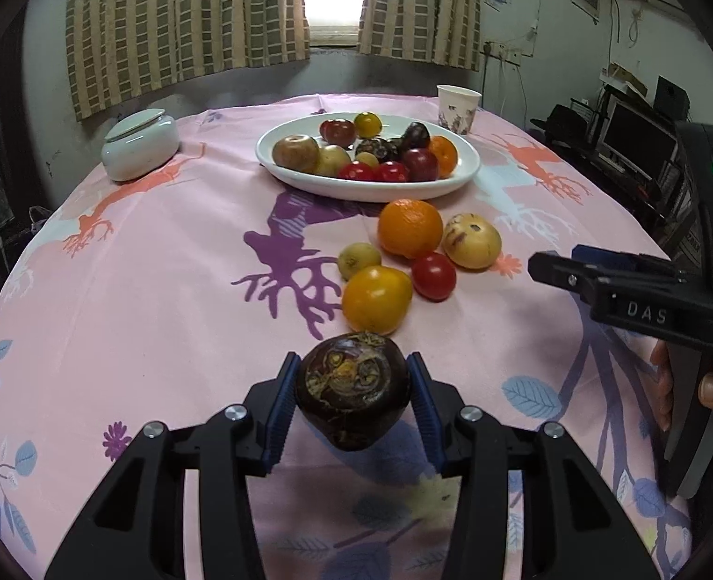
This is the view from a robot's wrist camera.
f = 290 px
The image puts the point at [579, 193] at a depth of 29.8 cm.
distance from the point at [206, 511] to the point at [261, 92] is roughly 112.5 cm
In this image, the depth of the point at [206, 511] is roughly 4.0 cm.
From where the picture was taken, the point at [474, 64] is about 75.2 cm away.
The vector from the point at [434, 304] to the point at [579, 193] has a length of 32.3 cm.
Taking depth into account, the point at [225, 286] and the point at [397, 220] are 12.5 cm apart.
